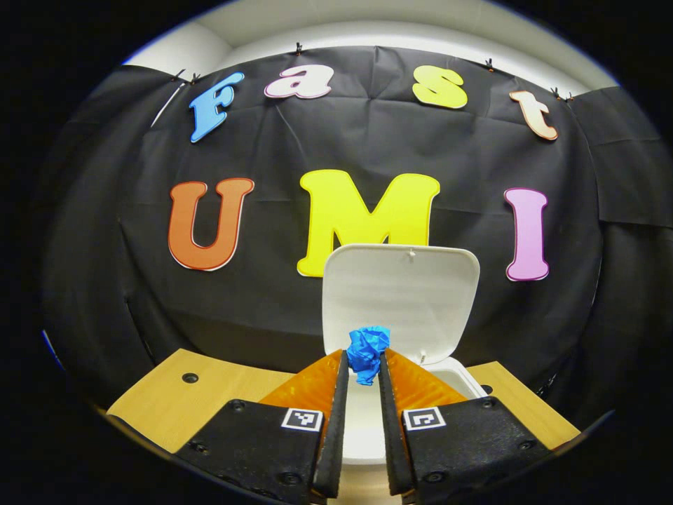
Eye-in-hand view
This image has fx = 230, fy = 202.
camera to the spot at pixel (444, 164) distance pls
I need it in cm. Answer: 59.3
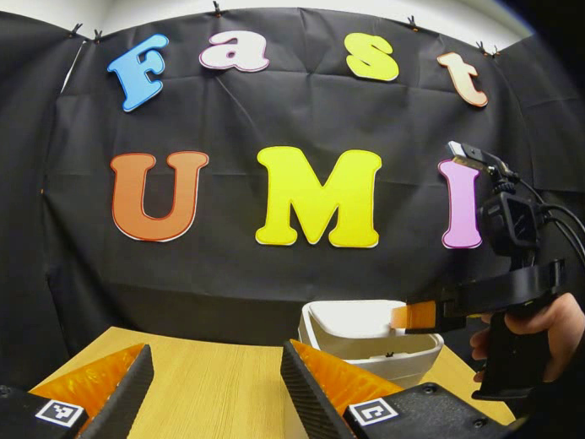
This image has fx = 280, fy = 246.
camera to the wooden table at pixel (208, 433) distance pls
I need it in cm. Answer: 38.1
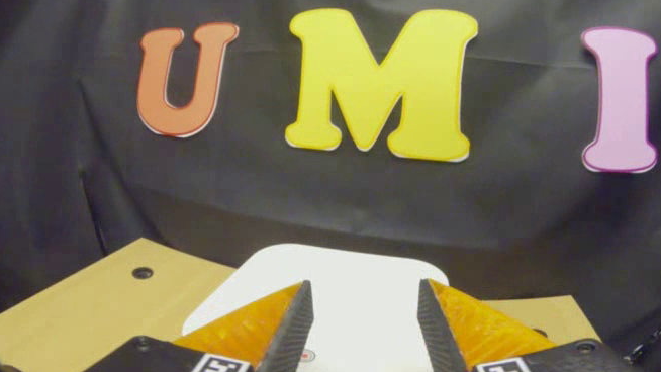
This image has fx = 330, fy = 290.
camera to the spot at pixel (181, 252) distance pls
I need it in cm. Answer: 74.8
